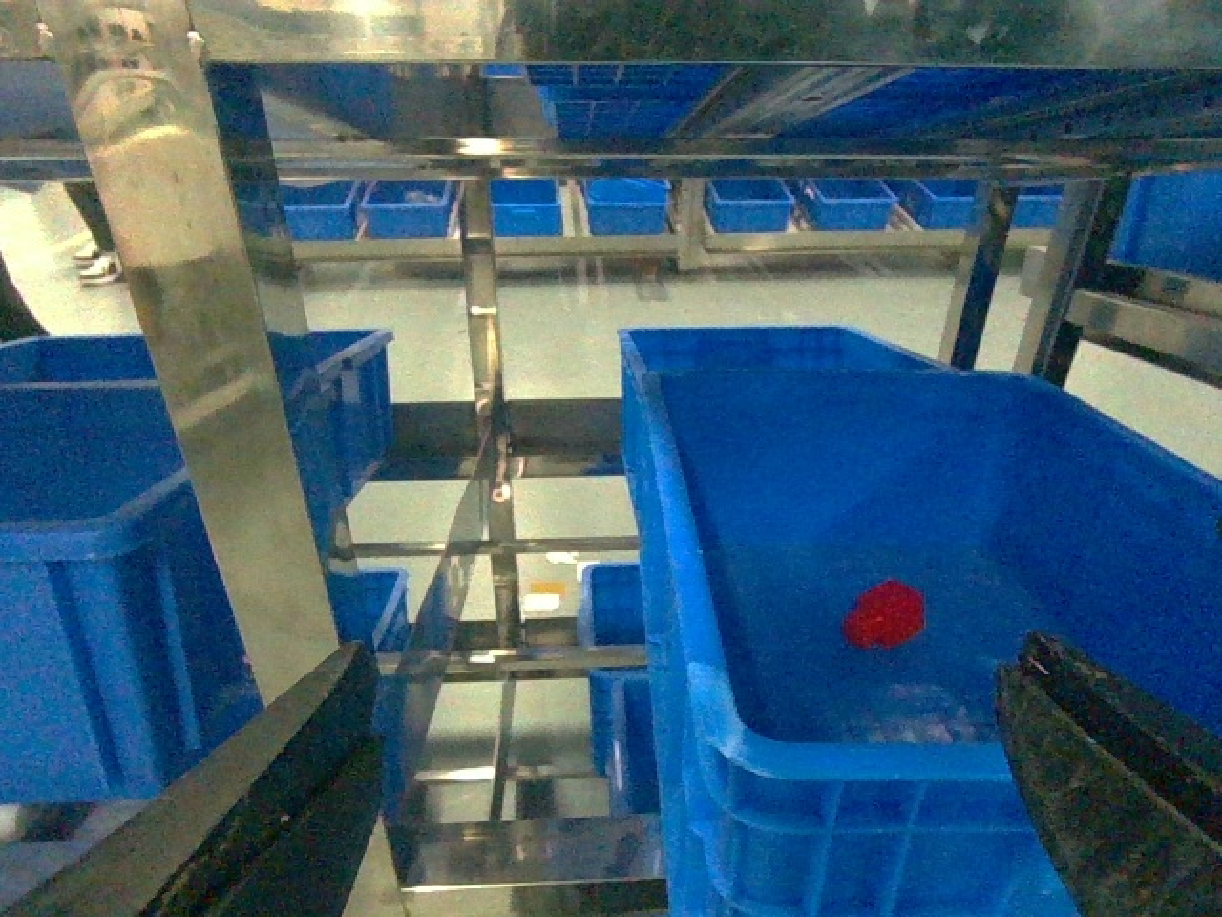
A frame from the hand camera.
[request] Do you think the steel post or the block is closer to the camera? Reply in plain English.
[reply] The steel post is nearer the lens.
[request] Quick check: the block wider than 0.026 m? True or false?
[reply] True
